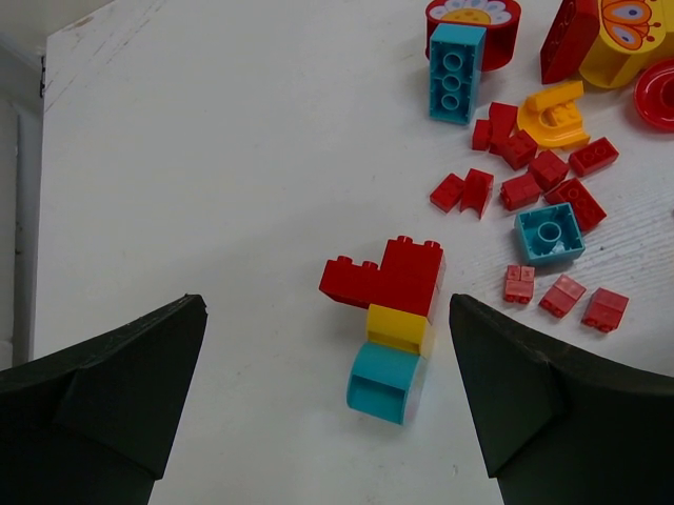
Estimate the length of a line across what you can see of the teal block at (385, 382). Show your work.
Real size ≈ 3.7 cm
Endpoints: (377, 416), (394, 350)
Size in pixels = √((394 − 377)² + (416 − 350)²) = 68 px
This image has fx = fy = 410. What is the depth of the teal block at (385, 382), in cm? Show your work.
Depth = focal length × real size / size in pixels = 410 × 3.7 / 68 = 22.3 cm
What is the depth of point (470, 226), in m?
0.286
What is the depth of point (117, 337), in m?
0.103
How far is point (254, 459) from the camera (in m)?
0.280
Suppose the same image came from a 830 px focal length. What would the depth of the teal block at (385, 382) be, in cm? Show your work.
Depth = focal length × real size / size in pixels = 830 × 3.7 / 68 = 45.2 cm
